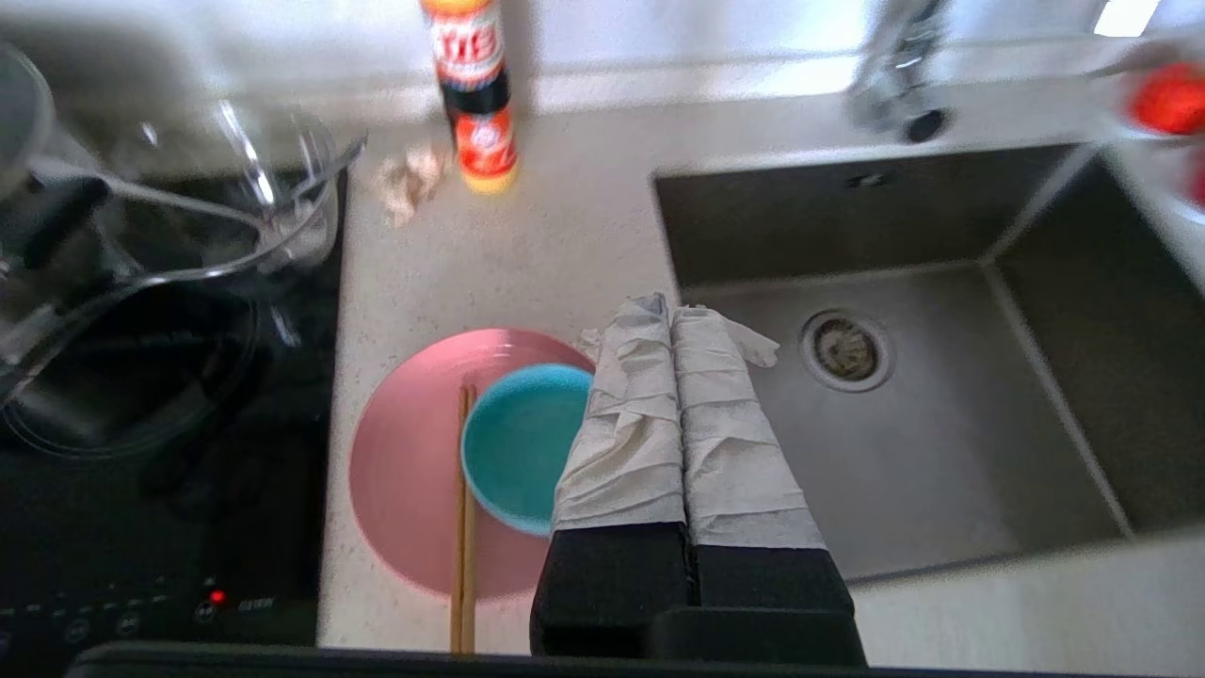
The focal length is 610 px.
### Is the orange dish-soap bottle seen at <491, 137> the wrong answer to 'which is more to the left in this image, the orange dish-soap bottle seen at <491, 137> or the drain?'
no

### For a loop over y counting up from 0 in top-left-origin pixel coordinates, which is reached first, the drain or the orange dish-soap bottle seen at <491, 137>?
the orange dish-soap bottle

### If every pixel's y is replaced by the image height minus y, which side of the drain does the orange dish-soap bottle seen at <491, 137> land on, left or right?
left

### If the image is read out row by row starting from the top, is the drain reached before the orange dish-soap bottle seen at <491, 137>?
no

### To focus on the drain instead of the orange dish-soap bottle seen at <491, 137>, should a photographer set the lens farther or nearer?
farther

